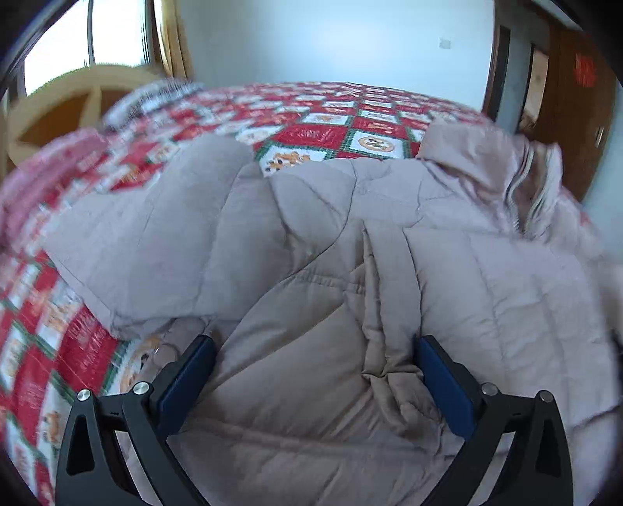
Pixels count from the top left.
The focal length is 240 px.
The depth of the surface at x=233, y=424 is 8.1 cm.
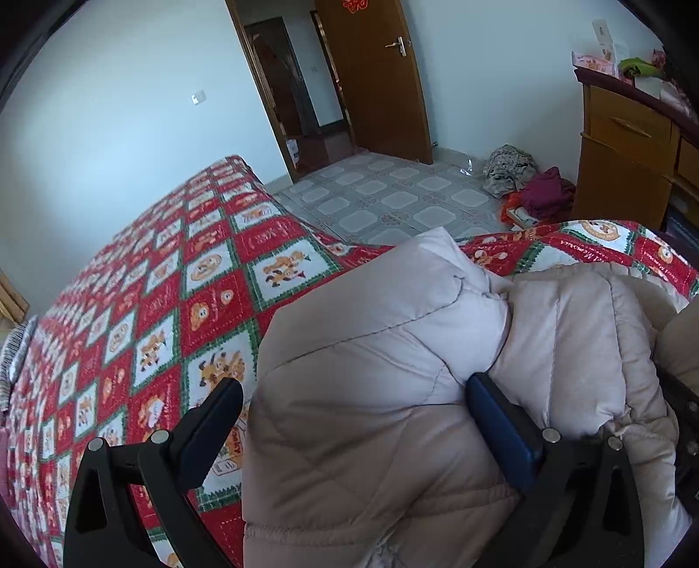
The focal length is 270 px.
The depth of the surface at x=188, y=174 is 155.4 cm.
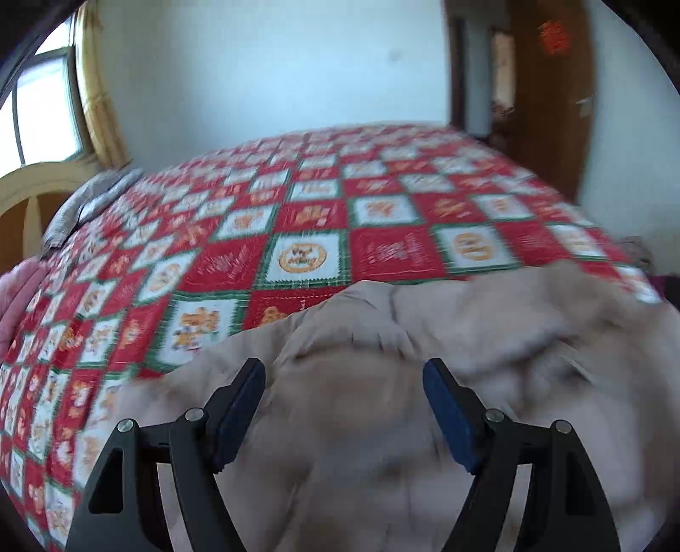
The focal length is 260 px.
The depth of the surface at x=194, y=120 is 142.5 cm.
